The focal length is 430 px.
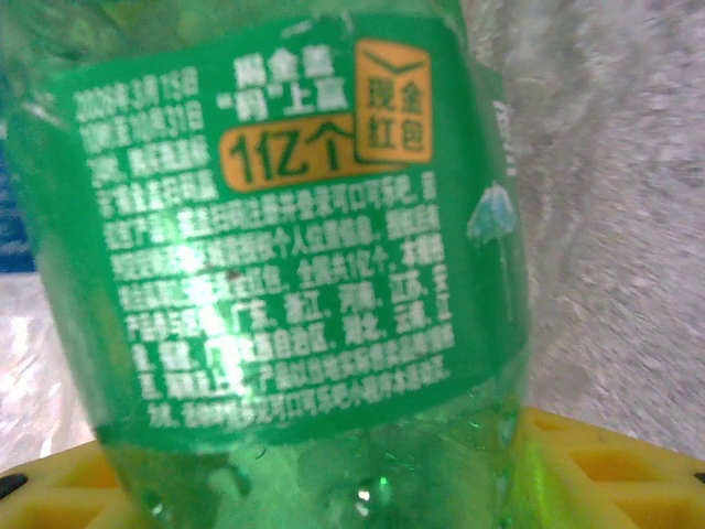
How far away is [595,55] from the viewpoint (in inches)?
4.19

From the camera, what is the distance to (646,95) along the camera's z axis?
0.107 metres

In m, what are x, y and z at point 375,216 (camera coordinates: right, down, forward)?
(0.003, -0.006, 0.054)

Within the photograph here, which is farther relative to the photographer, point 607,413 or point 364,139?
point 607,413

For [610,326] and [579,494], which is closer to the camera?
[579,494]

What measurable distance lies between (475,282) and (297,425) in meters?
0.031

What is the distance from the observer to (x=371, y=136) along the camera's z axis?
0.174 feet

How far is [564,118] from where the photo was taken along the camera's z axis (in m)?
0.108

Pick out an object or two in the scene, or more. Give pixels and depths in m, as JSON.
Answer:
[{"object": "green bottle", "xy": [277, 244], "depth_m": 0.051}]

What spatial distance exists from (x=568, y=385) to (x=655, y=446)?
0.155 ft

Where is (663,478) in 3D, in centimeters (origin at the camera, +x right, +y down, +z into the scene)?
(4.4, 3.1, 6.1)

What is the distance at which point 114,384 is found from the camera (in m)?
0.055

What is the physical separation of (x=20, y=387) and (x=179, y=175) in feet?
0.359

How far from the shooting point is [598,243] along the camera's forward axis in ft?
0.366

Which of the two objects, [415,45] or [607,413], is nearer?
[415,45]

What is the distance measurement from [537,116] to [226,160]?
0.290 ft

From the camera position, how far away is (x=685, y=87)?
0.107m

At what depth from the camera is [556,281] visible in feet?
0.371
